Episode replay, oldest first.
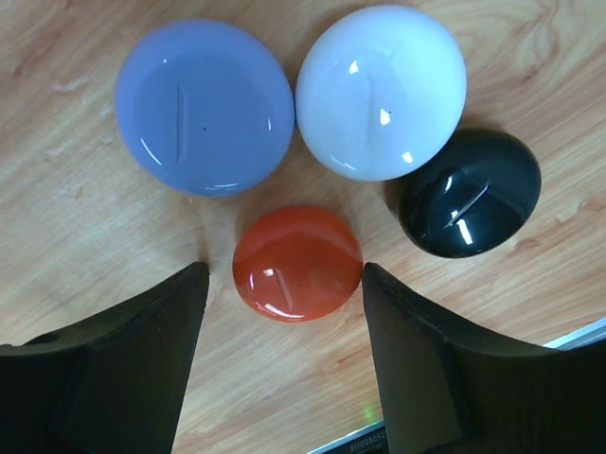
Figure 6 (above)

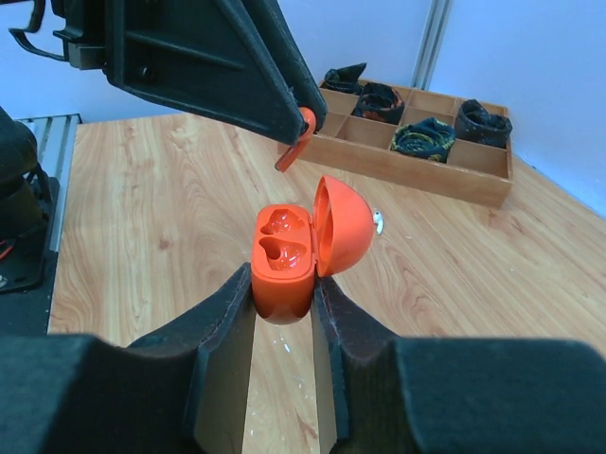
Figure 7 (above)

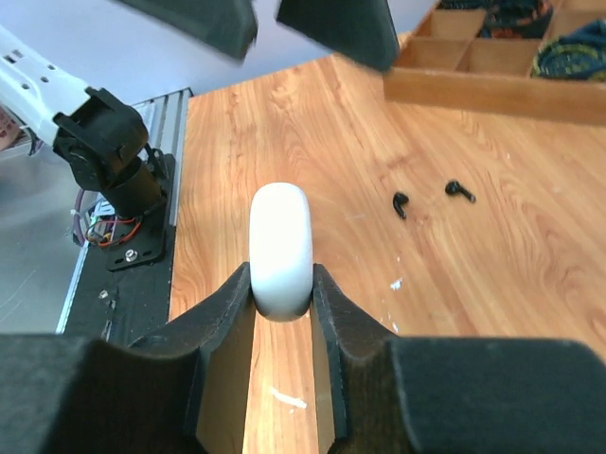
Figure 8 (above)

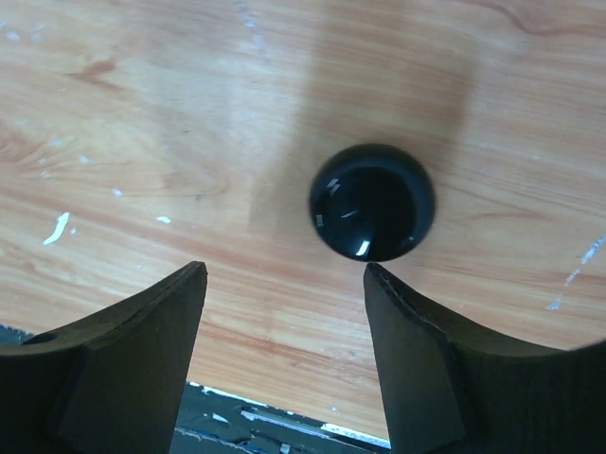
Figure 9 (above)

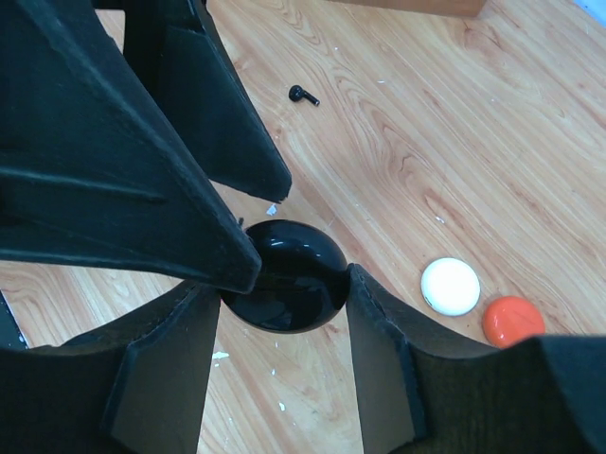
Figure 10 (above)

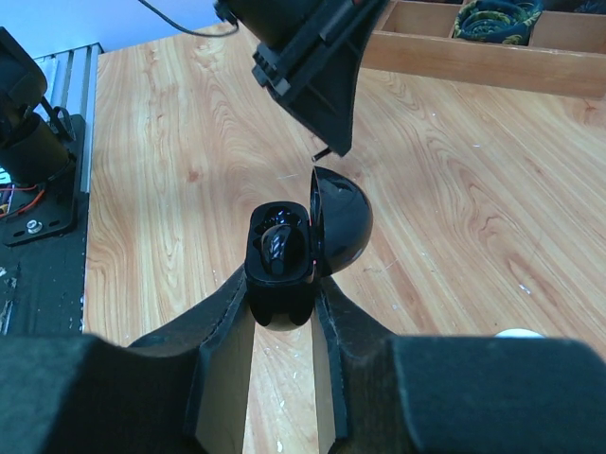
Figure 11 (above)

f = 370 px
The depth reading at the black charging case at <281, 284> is 0.101 m.
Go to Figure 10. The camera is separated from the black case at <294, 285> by 0.126 m.
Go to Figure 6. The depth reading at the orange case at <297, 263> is 0.130 m.
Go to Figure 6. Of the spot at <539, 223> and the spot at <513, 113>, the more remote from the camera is the spot at <539, 223>.
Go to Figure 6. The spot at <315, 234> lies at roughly 0.130 m from the camera.
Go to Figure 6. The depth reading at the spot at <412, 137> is 0.107 m.
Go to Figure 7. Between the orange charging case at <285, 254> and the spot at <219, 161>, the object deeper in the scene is the spot at <219, 161>.
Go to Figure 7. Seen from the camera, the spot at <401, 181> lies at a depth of 0.550 m.
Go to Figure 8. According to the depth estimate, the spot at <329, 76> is 0.609 m from the camera.
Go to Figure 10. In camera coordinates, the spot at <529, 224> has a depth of 0.355 m.
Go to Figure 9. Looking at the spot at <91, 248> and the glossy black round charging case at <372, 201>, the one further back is the spot at <91, 248>.
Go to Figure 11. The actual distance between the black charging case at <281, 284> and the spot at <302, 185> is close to 0.281 m.
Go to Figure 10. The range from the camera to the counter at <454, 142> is 0.381 m.
